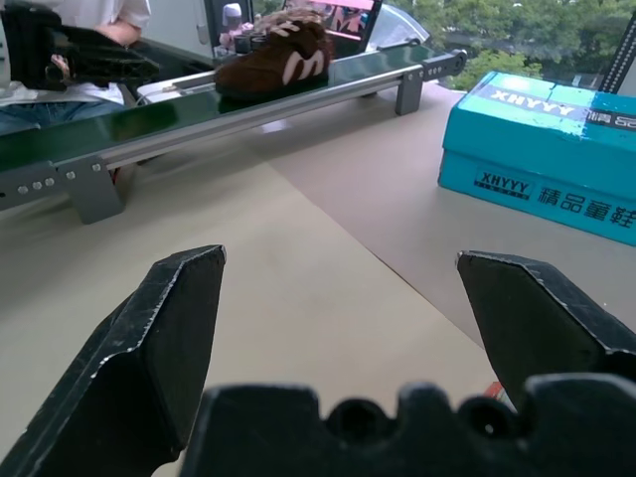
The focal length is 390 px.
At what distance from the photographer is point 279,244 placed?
14.08 inches

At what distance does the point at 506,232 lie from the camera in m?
0.378

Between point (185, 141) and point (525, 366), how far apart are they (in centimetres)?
39.2

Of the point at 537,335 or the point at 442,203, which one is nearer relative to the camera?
the point at 537,335

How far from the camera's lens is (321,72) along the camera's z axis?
0.520 m

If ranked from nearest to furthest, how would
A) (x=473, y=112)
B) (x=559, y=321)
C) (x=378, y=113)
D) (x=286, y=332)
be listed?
(x=559, y=321)
(x=286, y=332)
(x=473, y=112)
(x=378, y=113)

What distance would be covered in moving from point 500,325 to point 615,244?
1.213 feet

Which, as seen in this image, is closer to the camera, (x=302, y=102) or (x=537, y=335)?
(x=537, y=335)

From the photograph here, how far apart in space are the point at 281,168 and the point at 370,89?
17.5 cm

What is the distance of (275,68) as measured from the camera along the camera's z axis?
0.458 metres

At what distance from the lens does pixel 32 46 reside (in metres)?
0.347

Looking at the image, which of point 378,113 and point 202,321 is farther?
point 378,113

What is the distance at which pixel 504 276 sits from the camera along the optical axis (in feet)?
0.267

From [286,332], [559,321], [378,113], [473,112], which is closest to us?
[559,321]

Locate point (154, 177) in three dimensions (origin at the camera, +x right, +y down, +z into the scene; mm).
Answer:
(-185, -69, 451)

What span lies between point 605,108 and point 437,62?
0.271 meters

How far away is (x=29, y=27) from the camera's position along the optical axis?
0.337 meters

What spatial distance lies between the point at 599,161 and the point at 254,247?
0.310 meters

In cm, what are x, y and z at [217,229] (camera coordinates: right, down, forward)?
(-9.3, -0.8, 37.7)

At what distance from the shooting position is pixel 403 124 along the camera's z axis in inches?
22.52

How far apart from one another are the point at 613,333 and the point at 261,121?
17.01 inches

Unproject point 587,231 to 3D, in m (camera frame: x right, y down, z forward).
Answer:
(0.266, -0.006, 0.376)

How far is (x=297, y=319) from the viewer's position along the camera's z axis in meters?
0.287
